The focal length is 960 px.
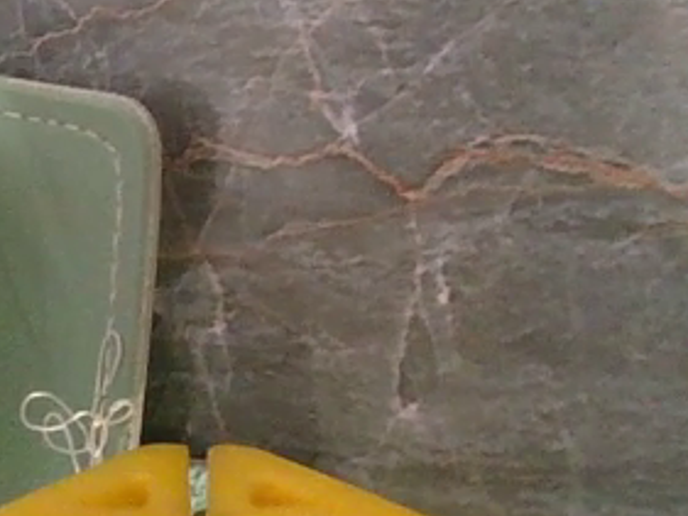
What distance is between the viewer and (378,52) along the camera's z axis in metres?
0.098

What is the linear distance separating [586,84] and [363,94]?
0.022 m

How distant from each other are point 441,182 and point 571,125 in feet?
0.045

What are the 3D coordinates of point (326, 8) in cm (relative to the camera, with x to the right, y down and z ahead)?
(-0.2, -2.6, 9.7)

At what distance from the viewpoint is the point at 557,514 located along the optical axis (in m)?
0.107

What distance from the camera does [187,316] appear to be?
0.353ft

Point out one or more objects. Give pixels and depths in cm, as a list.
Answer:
- card holder [20, 260]: 10.7 cm

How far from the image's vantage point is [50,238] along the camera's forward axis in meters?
0.106

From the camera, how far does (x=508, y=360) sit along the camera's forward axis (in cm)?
10.4

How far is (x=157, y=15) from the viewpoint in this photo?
0.100 metres

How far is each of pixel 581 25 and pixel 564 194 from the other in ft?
0.055

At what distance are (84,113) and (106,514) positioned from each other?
0.045 meters

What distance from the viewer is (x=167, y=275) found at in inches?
4.21

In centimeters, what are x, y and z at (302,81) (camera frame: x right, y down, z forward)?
(-0.4, -1.9, 10.0)

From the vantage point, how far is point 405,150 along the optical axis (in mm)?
100
